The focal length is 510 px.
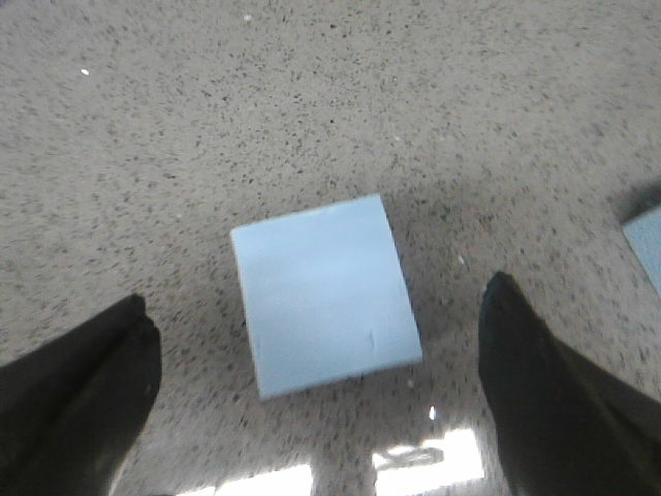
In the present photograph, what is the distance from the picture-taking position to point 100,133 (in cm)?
27.2

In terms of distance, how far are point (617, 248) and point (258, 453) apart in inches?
7.68

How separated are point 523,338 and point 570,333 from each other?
16.8cm

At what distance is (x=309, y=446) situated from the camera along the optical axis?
8.97 inches

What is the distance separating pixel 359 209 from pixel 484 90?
0.126 meters

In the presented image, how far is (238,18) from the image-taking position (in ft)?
0.956

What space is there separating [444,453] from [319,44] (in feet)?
0.715

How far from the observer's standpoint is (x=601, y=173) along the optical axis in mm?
260

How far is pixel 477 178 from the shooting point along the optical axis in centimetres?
26.0

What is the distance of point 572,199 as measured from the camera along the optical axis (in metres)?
0.256

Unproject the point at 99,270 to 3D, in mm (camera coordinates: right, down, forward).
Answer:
(-114, 22, 252)

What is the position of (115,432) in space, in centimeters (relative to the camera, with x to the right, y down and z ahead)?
(-3.6, 3.4, 8.4)

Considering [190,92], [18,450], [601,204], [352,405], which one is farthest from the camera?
[190,92]

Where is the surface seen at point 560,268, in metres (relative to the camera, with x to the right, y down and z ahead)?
(0.111, 0.021, 0.247)

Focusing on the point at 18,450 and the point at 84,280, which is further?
the point at 84,280

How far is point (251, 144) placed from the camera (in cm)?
26.9

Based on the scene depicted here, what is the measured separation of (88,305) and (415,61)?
0.211 meters

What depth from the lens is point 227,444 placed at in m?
0.229

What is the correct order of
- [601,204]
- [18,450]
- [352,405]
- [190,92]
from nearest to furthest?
[18,450], [352,405], [601,204], [190,92]

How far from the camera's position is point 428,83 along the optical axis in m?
0.276

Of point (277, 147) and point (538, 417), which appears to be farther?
point (277, 147)

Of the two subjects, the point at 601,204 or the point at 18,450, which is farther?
the point at 601,204

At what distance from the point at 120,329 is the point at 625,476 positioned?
0.260 ft
